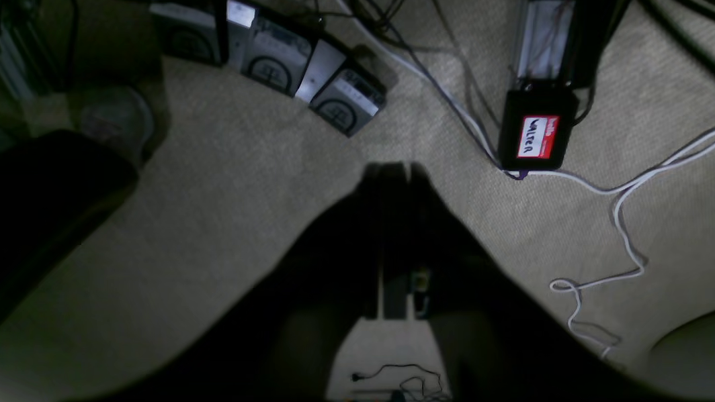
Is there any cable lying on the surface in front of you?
Yes, there are cables lying on the surface.

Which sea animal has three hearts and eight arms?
An octopus

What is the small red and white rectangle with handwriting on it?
It is a name sticker that reads "WALTER".

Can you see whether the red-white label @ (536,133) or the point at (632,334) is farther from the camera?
the point at (632,334)

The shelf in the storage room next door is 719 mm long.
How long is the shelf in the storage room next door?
719 mm

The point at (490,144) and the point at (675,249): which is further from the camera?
the point at (675,249)

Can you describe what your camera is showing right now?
A dim view of a greyish-brown surface with thin white and black cables, a row of grey and black blocks with round symbols, a black device with a red and white name sticker, and the dark, blurry shape of a gripper in the foreground.

